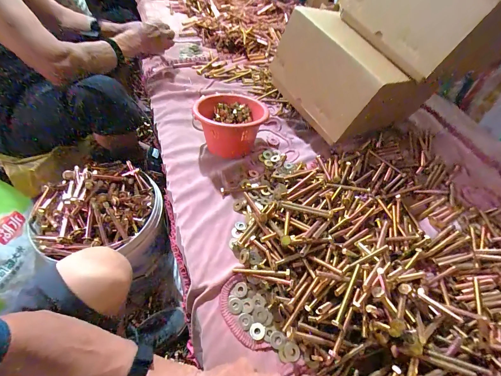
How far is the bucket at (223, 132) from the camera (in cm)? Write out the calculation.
Opposite edges: (192, 114), (269, 114)
Real size ~ 18.9 cm
Apparent size = 269 - 192 = 77 px
Focal length ~ 250 px
Distance from the camera = focal length * real size / apparent size = 250 * 18.9 / 77 = 61.4 cm
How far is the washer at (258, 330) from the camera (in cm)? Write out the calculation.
Opposite edges: (257, 322), (257, 340)
Real size ~ 3.0 cm
Apparent size = 340 - 322 = 18 px
Distance from the camera = focal length * real size / apparent size = 250 * 3.0 / 18 = 41.7 cm
